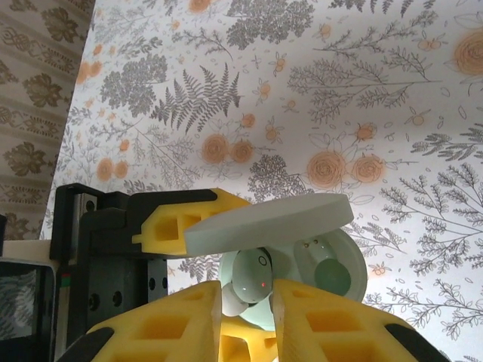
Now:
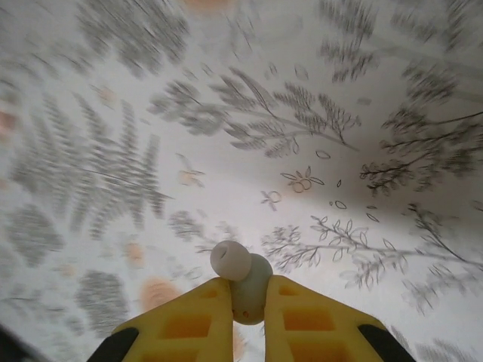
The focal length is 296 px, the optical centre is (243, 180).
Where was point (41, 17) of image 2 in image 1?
[223, 180]
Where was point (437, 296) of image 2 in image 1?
[460, 329]
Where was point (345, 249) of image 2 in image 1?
[407, 304]
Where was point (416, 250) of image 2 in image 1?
[443, 303]
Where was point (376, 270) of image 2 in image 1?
[425, 316]
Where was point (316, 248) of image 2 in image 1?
[391, 305]
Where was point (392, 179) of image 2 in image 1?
[425, 267]
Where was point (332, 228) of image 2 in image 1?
[398, 293]
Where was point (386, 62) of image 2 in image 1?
[414, 216]
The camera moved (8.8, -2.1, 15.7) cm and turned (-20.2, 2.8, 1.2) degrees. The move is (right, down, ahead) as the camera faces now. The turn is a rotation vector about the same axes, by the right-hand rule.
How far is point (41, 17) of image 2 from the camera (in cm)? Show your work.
Same point in image 1: (223, 180)
Lens distortion: small
With the camera's turn undone = (223, 180) rotated by (20.2, -2.8, -1.2) degrees = (205, 71)
Parallax in x = 205 − 41 = 164 px
Pixels from centre = 205 − 243 = -38 px
Depth = (focal length × move right − pixels from centre × move ahead) / parallax = (296 × 8.8 − (-38) × 15.7) / 164 = (2604.8 − (-596.6)) / 164 = 3201.4 / 164 = 19.5 cm
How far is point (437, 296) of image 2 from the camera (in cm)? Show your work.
Same point in image 1: (460, 329)
Lens distortion: small
With the camera's turn undone = (460, 329) rotated by (20.2, -2.8, -1.2) degrees = (421, 208)
Parallax in y = 208 − 296 = -88 px
Pixels from centre = 208 − 180 = 28 px
Depth = (focal length × move down − pixels from centre × move ahead) / parallax = (296 × (-2.1) − 28 × 15.7) / (-88) = (-621.6 − 439.6) / (-88) = -1061.2 / (-88) = 12.1 cm
